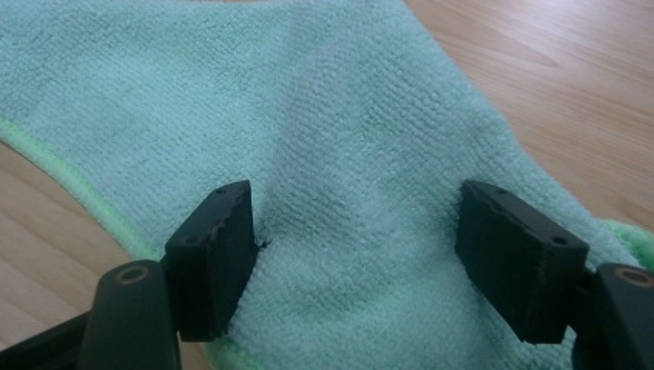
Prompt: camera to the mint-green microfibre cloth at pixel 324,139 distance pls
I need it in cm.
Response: 9.9 centimetres.

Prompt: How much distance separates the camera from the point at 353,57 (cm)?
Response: 10.2 centimetres.

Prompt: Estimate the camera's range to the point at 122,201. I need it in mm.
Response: 103 millimetres.

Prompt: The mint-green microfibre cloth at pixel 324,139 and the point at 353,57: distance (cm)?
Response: 2.7 centimetres.

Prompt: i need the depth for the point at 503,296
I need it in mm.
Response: 75 millimetres.

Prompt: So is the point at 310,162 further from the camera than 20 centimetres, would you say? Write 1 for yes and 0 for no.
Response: 0

